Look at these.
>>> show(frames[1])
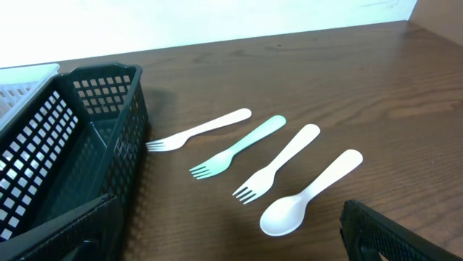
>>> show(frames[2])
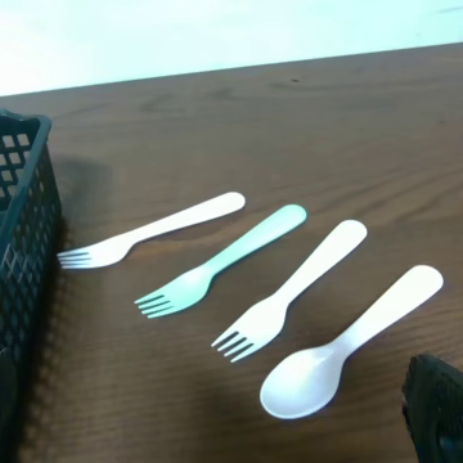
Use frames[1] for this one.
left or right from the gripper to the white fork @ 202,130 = Left.
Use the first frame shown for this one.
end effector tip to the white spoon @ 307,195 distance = 184 mm.
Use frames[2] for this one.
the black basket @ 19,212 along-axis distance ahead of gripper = 157 mm.
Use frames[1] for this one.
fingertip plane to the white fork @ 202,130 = 239 mm.
